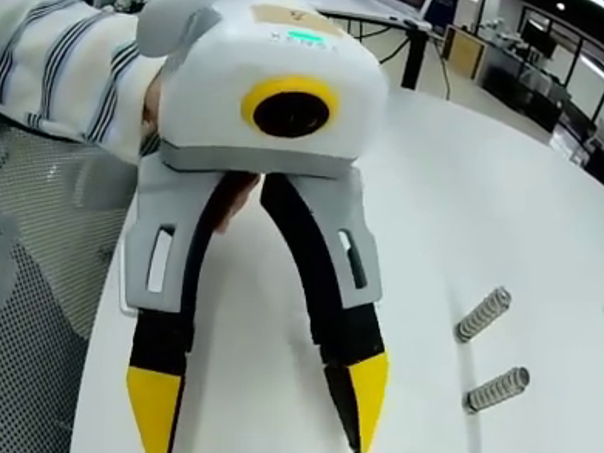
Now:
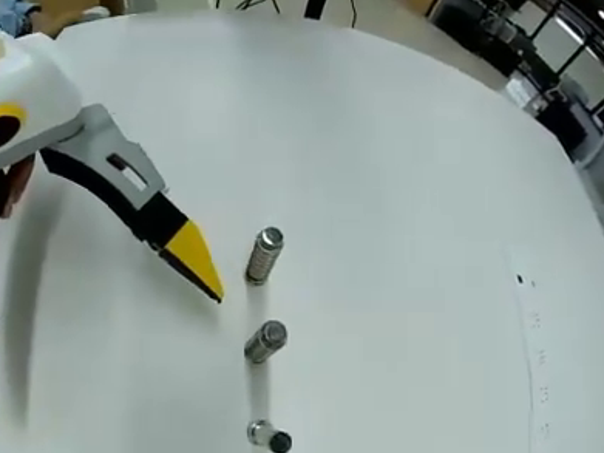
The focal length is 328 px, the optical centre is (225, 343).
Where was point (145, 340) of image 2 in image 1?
hidden
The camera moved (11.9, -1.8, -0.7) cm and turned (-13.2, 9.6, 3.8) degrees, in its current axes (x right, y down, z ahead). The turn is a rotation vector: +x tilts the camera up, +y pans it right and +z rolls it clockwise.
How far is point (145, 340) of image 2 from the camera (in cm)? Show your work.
Same point in image 1: hidden, so can't triangulate
Depth ≈ 21.1 cm
